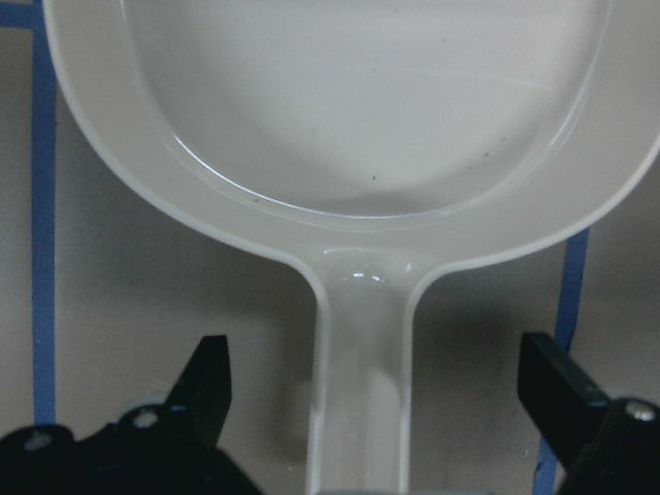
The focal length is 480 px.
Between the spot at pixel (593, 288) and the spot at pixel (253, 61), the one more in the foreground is the spot at pixel (253, 61).
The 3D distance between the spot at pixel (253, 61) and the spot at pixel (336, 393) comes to 130 mm.
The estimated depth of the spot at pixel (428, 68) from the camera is 194 mm.
